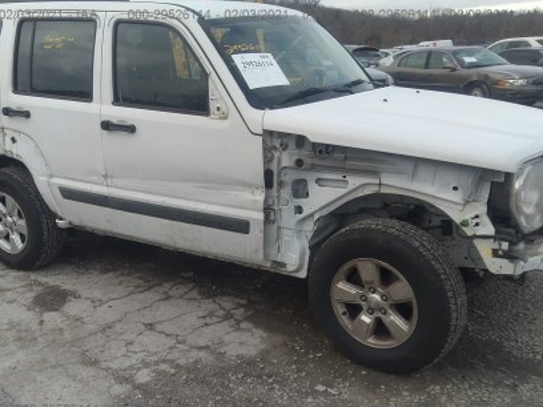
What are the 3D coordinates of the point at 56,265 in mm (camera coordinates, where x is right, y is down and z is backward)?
(-1790, 514, -5063)

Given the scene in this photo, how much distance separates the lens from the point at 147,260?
5.16 m

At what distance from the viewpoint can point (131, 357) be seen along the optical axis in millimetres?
3577

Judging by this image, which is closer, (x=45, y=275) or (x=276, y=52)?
(x=276, y=52)

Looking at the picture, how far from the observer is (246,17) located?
4132mm

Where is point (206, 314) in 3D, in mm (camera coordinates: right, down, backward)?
(-434, 746, -4122)

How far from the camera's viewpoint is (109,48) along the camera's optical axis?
405 centimetres

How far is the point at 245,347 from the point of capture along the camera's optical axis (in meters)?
3.67

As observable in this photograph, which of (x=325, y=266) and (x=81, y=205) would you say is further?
(x=81, y=205)

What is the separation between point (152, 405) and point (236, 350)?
70 centimetres

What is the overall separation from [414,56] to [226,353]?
12435 mm

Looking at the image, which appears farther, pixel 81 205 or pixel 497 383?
pixel 81 205

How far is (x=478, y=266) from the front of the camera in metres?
3.35

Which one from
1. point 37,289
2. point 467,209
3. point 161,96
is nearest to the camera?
point 467,209

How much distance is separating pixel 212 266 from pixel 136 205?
106cm

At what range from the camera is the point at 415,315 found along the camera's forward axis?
3201 mm

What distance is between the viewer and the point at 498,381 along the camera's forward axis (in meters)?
3.30

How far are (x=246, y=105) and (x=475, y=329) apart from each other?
1.95 m

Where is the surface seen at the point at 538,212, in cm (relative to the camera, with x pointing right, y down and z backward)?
(137, 5, -331)

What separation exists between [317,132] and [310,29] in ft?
5.33

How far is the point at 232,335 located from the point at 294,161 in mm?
1158

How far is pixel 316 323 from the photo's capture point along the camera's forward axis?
3.86 metres

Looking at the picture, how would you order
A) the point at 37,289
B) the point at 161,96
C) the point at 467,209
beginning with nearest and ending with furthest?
the point at 467,209 → the point at 161,96 → the point at 37,289
